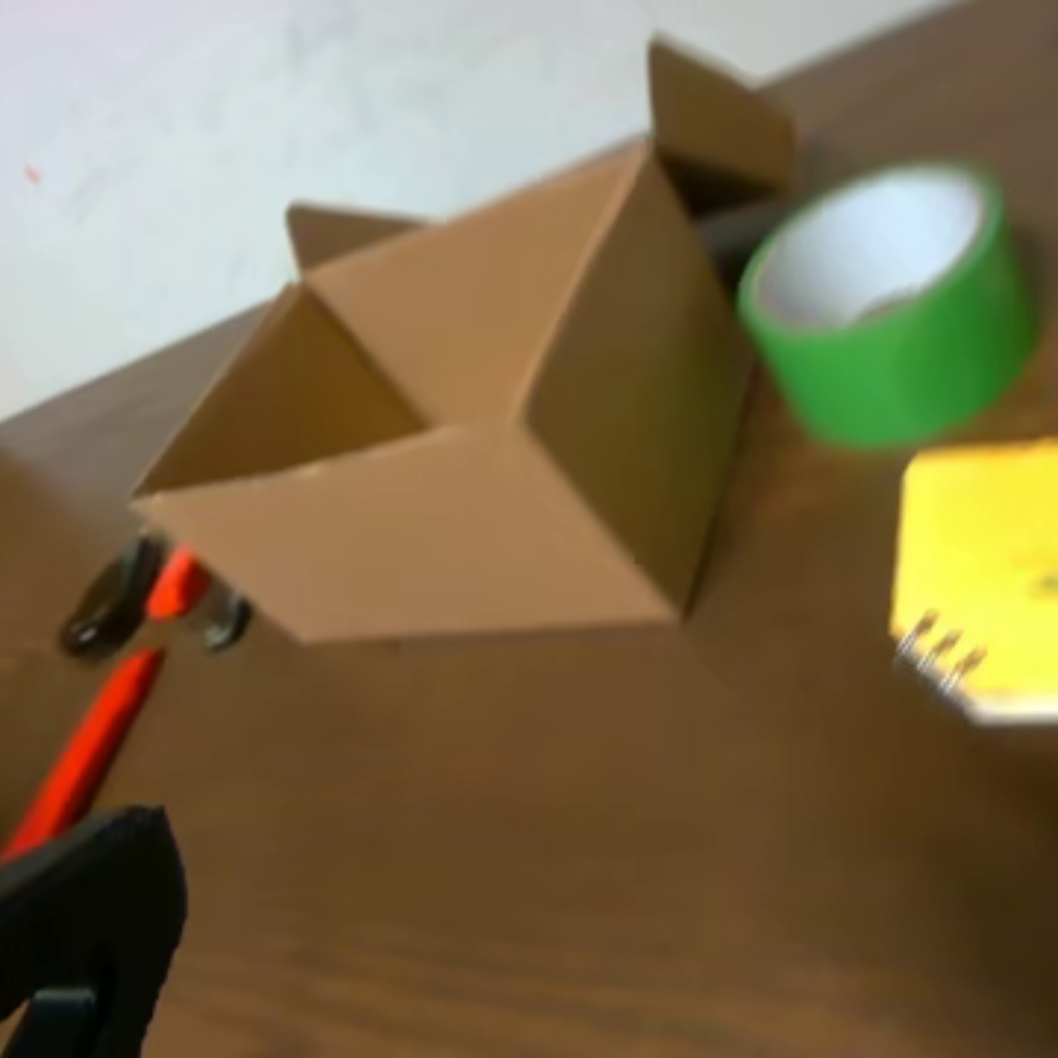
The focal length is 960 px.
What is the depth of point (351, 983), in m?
0.28
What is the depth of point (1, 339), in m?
0.89
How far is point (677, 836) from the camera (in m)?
0.26
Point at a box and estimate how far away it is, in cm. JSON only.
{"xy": [442, 465], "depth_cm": 27.4}
